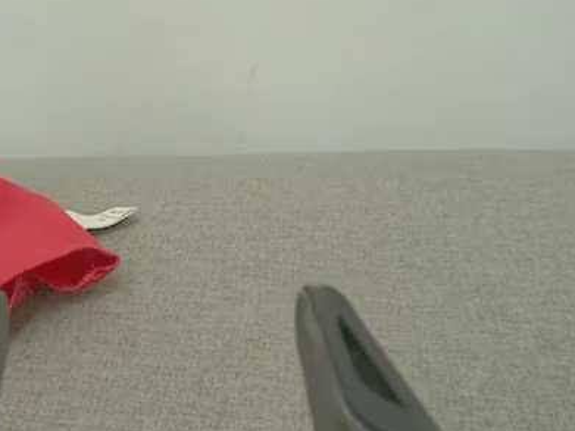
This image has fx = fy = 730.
the spot at pixel [463, 286] observed depth - 288 millimetres
lens-to-spot at pixel [440, 205] distance - 351 millimetres
the spot at pixel [187, 197] camera depth - 370 millimetres
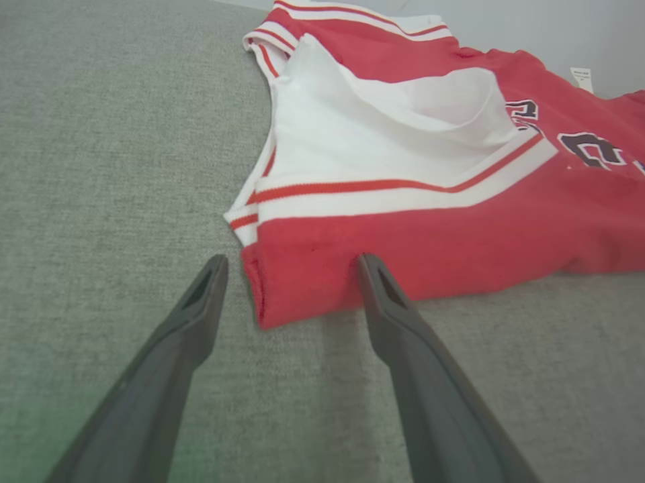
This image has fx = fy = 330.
the spot at pixel [72, 33] observed depth - 168 millimetres
lens-to-spot at pixel [470, 278] distance - 132 millimetres
the spot at pixel [422, 229] camera depth - 125 millimetres
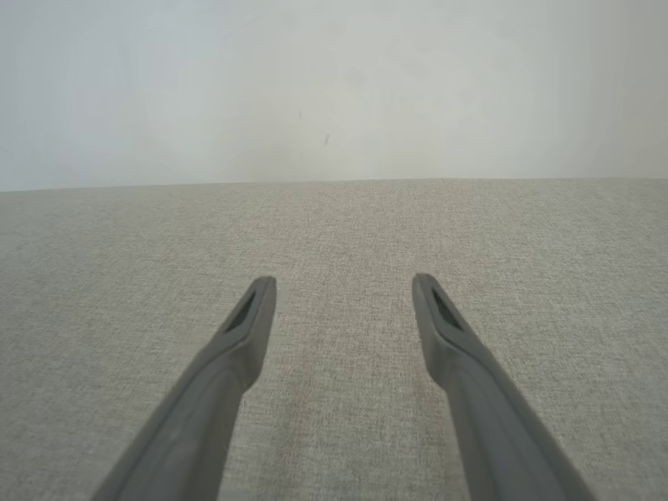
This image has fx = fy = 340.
the spot at pixel [621, 376] observed depth - 128 millimetres
lens-to-spot at pixel [330, 122] distance - 481 millimetres
the spot at pixel [380, 26] camera depth - 414 millimetres
